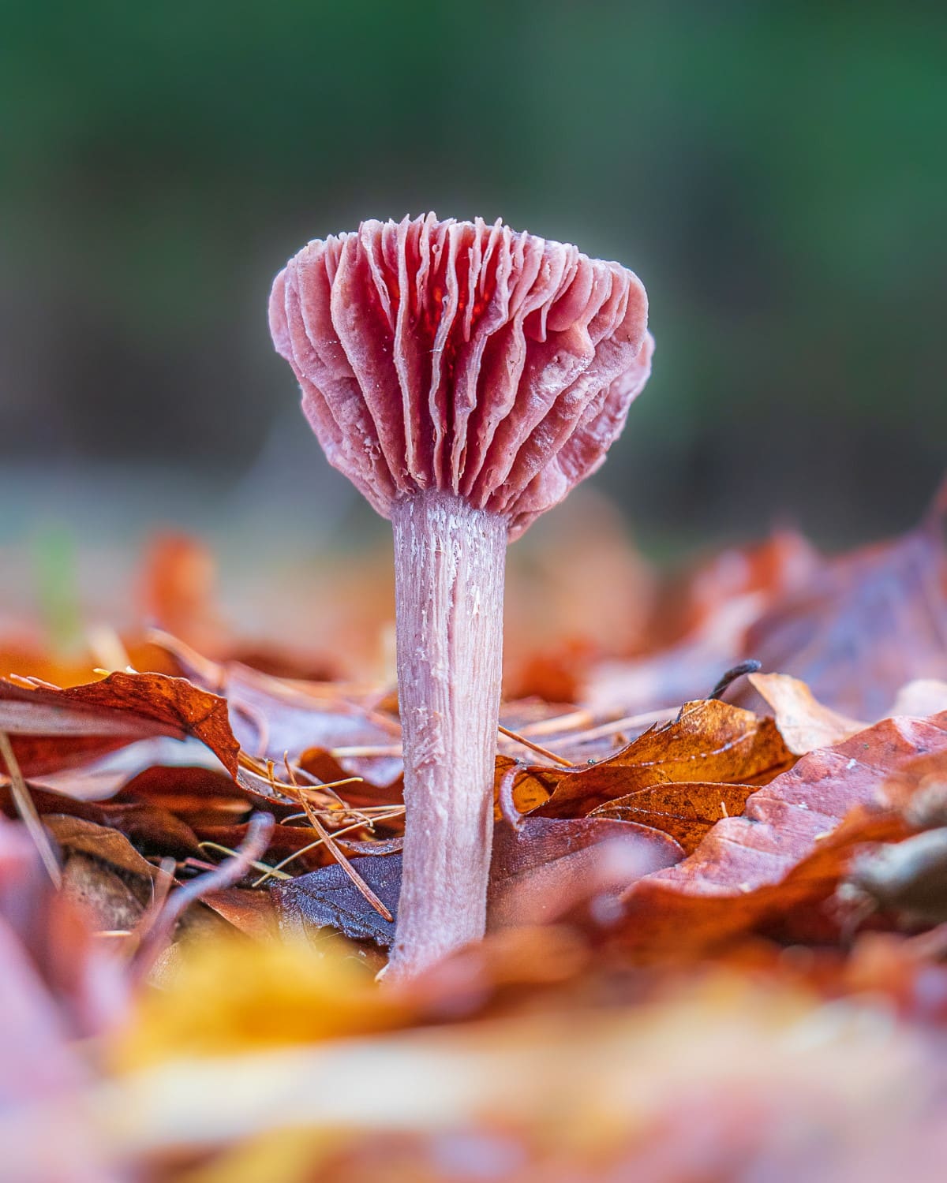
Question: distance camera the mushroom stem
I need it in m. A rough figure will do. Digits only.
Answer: 0.17

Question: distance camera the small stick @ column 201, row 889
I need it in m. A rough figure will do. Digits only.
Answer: 0.15

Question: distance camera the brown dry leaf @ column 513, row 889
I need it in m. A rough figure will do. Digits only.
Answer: 0.17

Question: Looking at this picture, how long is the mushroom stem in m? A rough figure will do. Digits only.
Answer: 0.05

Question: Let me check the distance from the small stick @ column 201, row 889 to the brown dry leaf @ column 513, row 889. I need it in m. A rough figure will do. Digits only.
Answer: 0.03

